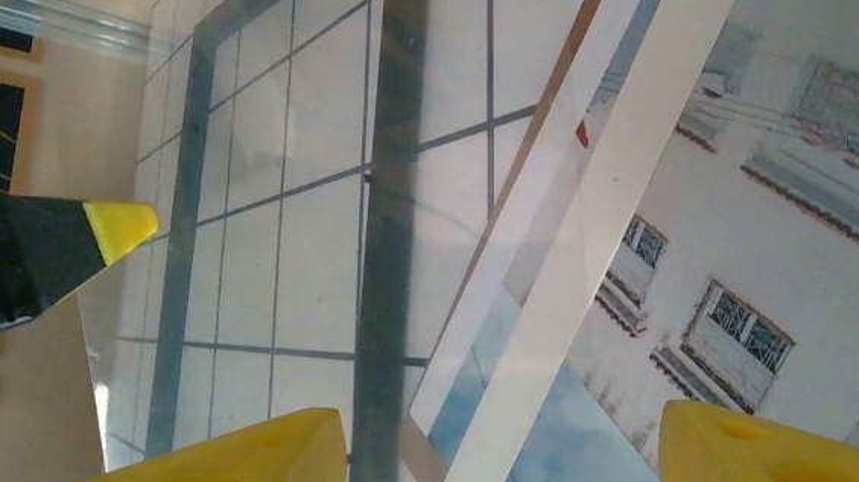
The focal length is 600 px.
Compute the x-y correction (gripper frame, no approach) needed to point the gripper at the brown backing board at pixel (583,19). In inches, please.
1.3 inches to the right, 1.5 inches up
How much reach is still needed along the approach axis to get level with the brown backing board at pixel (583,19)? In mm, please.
163 millimeters
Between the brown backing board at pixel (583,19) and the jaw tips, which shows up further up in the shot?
the brown backing board at pixel (583,19)
